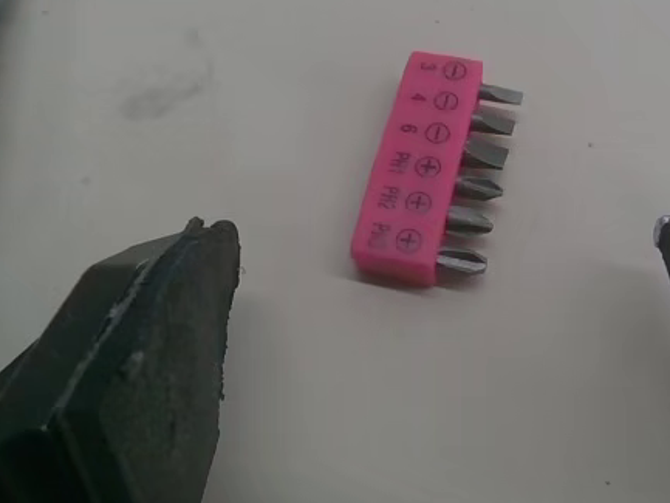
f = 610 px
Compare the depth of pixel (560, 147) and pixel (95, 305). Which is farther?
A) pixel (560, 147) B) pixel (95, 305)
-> A)
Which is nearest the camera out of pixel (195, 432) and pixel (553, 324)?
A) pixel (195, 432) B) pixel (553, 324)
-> A)
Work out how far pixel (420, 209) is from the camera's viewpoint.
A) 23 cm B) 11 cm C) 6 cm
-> B)
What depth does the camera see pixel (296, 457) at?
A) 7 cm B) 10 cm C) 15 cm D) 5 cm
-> B)
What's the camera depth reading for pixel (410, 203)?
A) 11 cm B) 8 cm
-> A)
